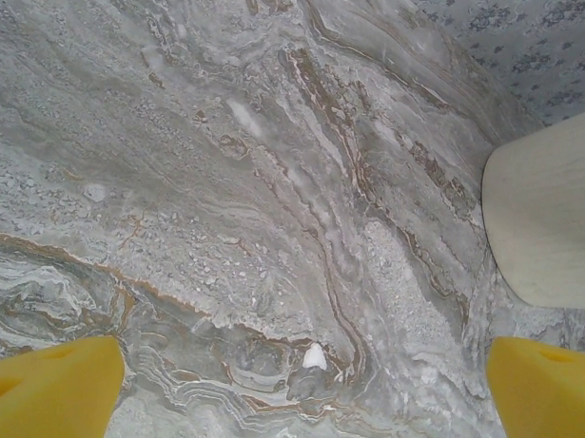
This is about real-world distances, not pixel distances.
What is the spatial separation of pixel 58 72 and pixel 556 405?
0.252m

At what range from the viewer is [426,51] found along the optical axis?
0.436m

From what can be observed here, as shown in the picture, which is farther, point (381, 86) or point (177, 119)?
point (381, 86)

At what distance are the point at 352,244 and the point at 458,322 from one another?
157 mm

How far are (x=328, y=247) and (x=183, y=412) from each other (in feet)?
0.491

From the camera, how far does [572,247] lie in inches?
13.89

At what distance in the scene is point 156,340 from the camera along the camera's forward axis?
20.8 cm

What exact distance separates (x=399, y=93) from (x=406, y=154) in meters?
0.068

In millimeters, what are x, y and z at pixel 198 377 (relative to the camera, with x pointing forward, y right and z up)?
(217, -55, -92)

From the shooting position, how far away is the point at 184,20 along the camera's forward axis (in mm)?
255

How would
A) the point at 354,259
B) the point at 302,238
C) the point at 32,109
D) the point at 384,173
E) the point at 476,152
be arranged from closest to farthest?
the point at 32,109, the point at 302,238, the point at 354,259, the point at 384,173, the point at 476,152

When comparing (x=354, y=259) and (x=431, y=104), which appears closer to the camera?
(x=354, y=259)

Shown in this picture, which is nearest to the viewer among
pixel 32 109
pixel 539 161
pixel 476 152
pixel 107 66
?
pixel 32 109

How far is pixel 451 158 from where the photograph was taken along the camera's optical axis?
1.385 ft

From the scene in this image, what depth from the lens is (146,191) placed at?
0.720ft

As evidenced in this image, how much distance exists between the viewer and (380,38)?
0.386 m

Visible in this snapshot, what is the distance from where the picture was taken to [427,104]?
41.5cm

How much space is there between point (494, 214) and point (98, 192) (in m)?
0.394

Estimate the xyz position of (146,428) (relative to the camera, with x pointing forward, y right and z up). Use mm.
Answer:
(197, -77, -111)

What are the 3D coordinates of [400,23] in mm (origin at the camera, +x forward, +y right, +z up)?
(415, 122, 221)

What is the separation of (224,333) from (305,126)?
0.170 metres

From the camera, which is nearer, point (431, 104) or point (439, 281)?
point (439, 281)

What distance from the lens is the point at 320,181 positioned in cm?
30.0
